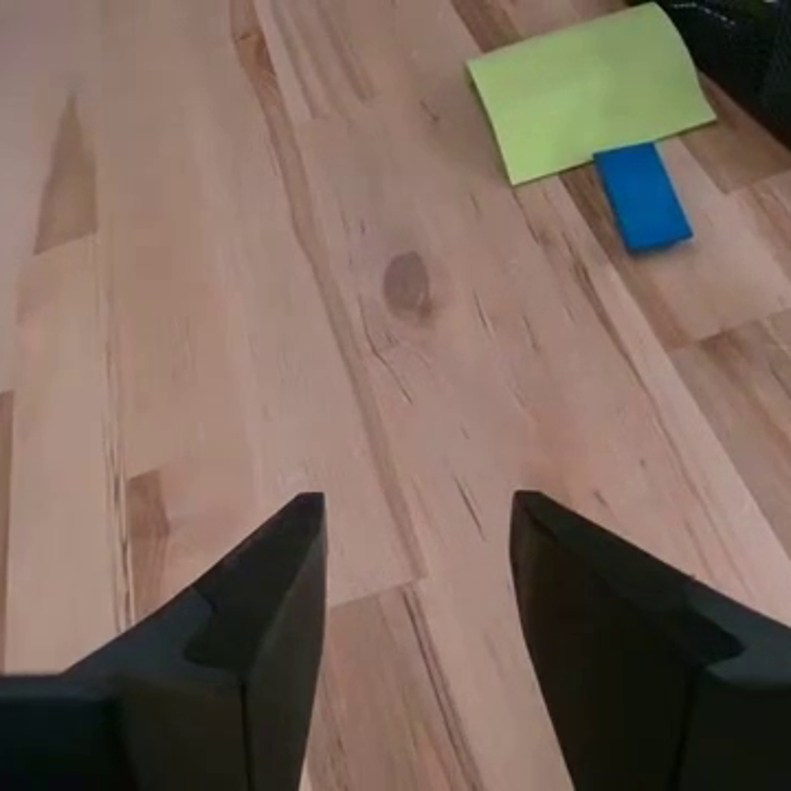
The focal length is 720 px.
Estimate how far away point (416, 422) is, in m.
0.223
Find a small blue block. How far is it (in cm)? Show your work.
Location: (638, 185)
Opposite edges: (613, 206), (671, 185)
Size in the image = sqrt((671 - 613)^2 + (206 - 185)^2) = 62 px
Actual size ≈ 2.0 cm
Depth = focal length * actual size / size in the image = 720 * 2.0 / 62 = 23.2 cm
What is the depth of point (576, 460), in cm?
20.3
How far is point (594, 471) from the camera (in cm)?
20.1
